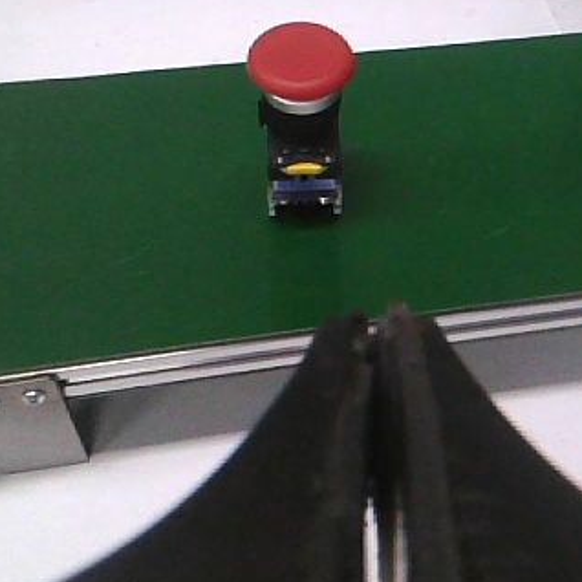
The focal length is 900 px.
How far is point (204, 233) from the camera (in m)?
0.353
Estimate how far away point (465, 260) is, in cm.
34.8
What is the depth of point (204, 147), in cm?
38.3
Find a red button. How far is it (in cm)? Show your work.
Position in the image: (302, 63)
Edges: (247, 62), (354, 62)
Span in the image = 354 - 247 = 107 px
Actual span ≈ 3.6 cm
Distance from the camera = focal length · actual span / span in the image = 900 · 3.6 / 107 = 30.3 cm
